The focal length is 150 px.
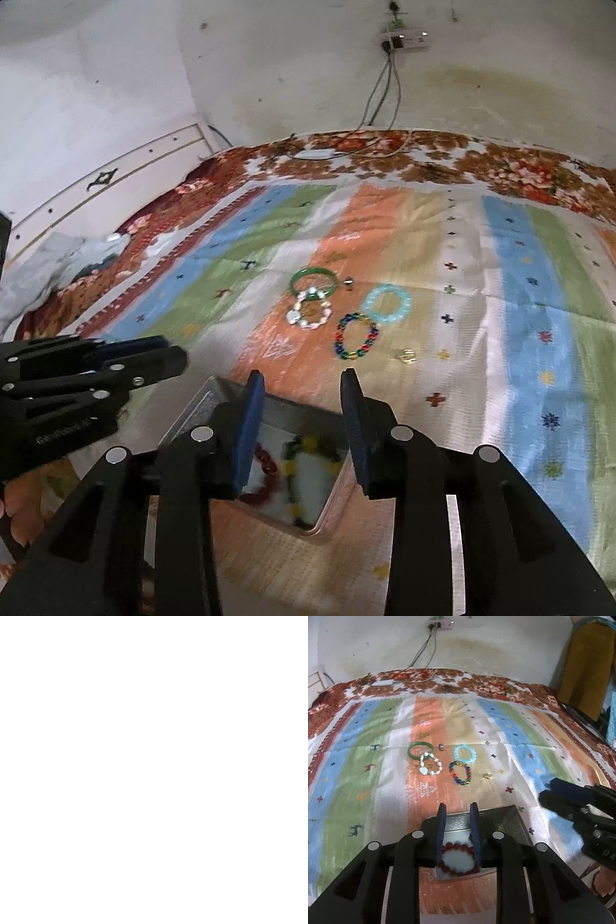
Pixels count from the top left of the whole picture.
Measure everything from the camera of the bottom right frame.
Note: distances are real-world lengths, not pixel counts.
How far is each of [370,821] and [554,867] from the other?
27.7cm

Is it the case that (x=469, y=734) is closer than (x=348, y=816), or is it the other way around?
(x=348, y=816)

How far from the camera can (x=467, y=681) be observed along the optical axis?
848 millimetres

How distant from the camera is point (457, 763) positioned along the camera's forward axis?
0.366 meters

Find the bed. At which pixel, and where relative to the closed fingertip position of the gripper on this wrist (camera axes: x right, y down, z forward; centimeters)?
(349, 763), offset (-29.7, -5.7, 17.4)

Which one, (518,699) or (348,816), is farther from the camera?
(518,699)

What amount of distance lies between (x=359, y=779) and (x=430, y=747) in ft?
0.681

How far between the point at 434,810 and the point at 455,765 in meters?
0.134

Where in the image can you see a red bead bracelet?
(458, 847)

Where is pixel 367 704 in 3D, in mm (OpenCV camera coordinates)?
(-463, -329, 553)

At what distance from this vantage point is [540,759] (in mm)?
444

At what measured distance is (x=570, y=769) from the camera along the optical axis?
44.5 centimetres

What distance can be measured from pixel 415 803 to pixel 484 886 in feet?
0.658

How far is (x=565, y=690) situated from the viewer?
0.856 metres

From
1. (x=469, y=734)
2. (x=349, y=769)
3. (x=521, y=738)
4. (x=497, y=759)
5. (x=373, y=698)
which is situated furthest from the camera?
(x=373, y=698)

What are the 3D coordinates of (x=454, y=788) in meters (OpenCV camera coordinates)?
(-0.016, 0.041, 0.312)

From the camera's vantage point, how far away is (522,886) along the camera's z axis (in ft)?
0.135

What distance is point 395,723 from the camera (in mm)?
459

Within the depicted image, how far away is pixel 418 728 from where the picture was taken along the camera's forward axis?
0.448m
